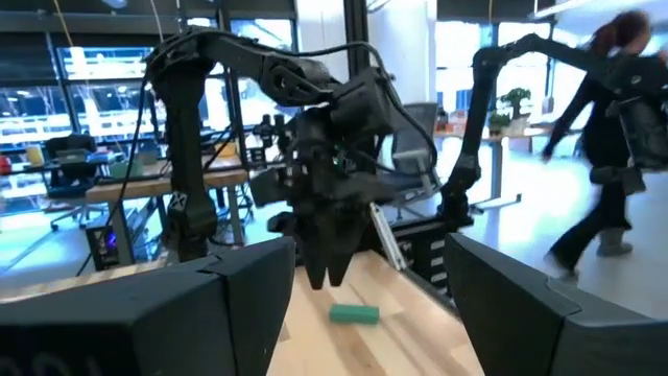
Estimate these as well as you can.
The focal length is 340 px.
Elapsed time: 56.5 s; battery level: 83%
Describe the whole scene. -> Black robot arms stand around a light wooden tabletop with a small green object lying on it, and dark gripper jaws fill the near edge of the view. Behind them is a bright room with large windows, desks, chairs and potted plants. A person in dark clothes is walking past on the right.
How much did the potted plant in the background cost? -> The photo can't show what the plant cost, so I can't tell.
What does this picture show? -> It shows black robot arms around a wooden tabletop in a bright room, with a small green object on the table and a person walking by.
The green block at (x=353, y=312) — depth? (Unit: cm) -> roughly 51 centimeters
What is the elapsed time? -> The elapsed time is 56.5 s.
